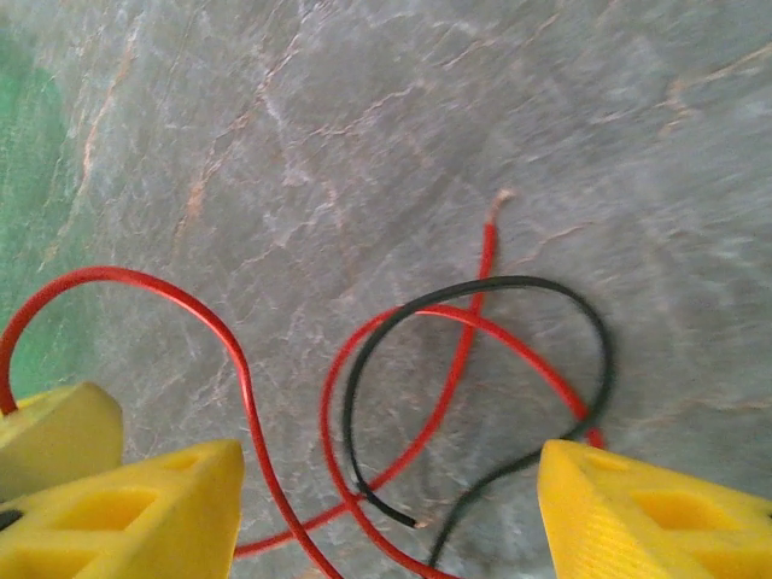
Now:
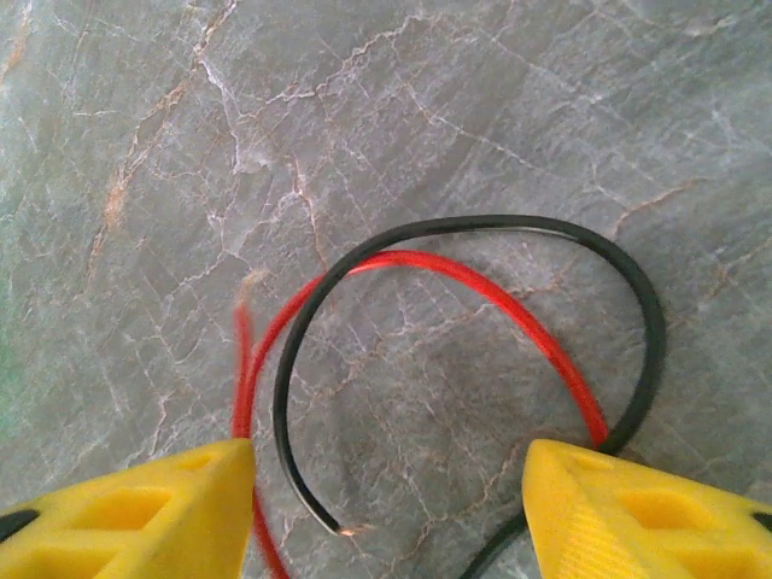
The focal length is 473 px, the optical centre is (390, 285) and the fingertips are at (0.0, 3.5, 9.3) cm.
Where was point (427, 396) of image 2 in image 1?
[409, 357]
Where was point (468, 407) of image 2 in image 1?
[436, 366]
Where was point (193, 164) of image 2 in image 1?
[254, 175]
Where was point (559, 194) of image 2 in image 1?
[502, 223]
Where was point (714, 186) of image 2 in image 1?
[598, 227]
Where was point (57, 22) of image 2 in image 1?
[154, 51]
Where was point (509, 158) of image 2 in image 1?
[473, 195]
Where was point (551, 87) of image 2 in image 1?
[503, 147]
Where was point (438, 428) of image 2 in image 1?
[415, 380]
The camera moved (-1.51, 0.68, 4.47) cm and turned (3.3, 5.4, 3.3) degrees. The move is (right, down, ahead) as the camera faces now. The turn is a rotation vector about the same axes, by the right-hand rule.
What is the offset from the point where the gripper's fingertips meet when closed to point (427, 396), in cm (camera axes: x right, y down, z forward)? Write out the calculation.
In image 1: (409, 357)
Lens distortion: small
With the camera's turn undone = (409, 357) rotated by (-3.3, -5.4, -3.3) degrees = (369, 385)
Disparity in x = 369 − 427 = -58 px
Pixels from centre = 369 − 390 = -21 px
Depth = (focal length × move right − pixels from centre × move ahead) ÷ disparity = (473 × (-1.51) − (-21) × 4.47) ÷ (-58) = (-714.23 − (-93.87)) ÷ (-58) = -620.36 ÷ (-58) = 10.7 cm
Right of the camera = (x − centre x) × depth ÷ focal length = (427 − 390) × 10.7 ÷ 473 = 0.8 cm
Down from the camera = (y − centre y) × depth ÷ focal length = (396 − 285) × 10.7 ÷ 473 = 2.5 cm
From the fingertips = (right, down, depth) − fingertips = (0.8, 2.5, 10.7) − (0.0, 3.5, 9.3) = (0.8, -1.0, 1.4) cm
Between the fingers? no
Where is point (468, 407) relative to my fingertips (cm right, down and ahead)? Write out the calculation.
In image 1: (436, 366)
Lens distortion: small
With the camera's turn undone = (436, 366) rotated by (-3.3, -5.4, -3.3) degrees = (397, 392)
Disparity in x = 397 − 468 = -71 px
Pixels from centre = 397 − 390 = 7 px
Depth = (focal length × move right − pixels from centre × move ahead) ÷ disparity = (473 × (-1.51) − 7 × 4.47) ÷ (-71) = (-714.23 − 31.29) ÷ (-71) = -745.52 ÷ (-71) = 10.5 cm
Right of the camera = (x − centre x) × depth ÷ focal length = (468 − 390) × 10.5 ÷ 473 = 1.7 cm
Down from the camera = (y − centre y) × depth ÷ focal length = (407 − 285) × 10.5 ÷ 473 = 2.7 cm
From the fingertips = (right, down, depth) − fingertips = (1.7, 2.7, 10.5) − (0.0, 3.5, 9.3) = (1.7, -0.8, 1.2) cm
Between the fingers? maybe
